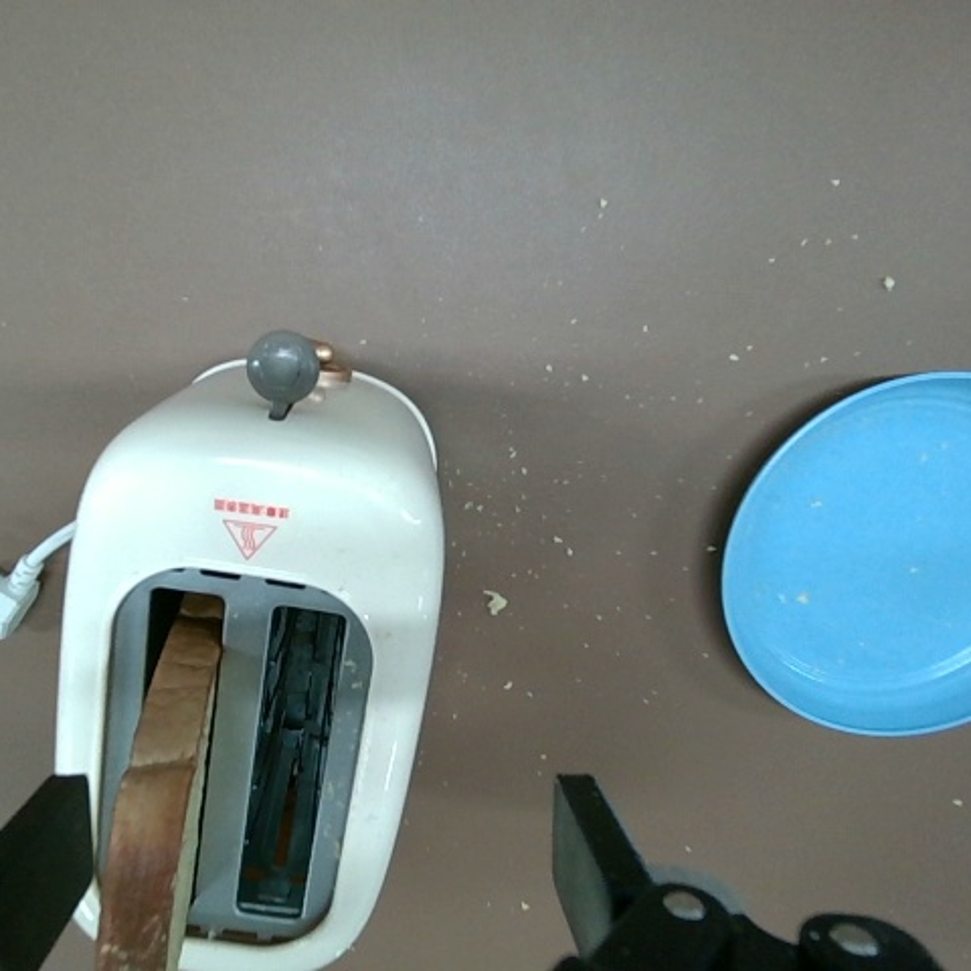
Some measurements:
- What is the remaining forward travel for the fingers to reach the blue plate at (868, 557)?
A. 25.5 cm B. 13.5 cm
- A. 25.5 cm
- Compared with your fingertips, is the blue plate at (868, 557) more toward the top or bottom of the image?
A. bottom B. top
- B. top
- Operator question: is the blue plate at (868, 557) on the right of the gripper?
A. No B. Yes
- B. Yes
